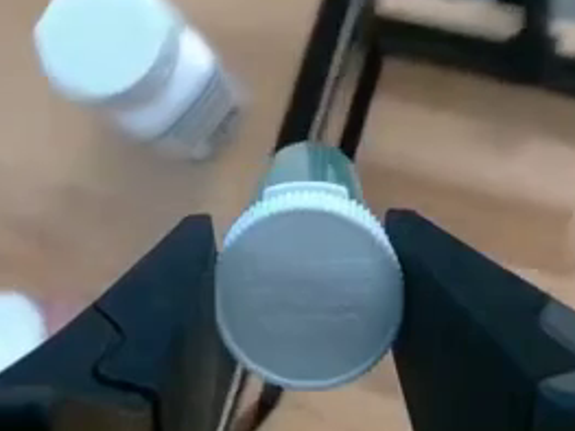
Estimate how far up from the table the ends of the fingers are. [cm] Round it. approx. 15 cm
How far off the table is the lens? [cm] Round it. approx. 26 cm
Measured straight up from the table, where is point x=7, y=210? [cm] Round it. approx. 0 cm
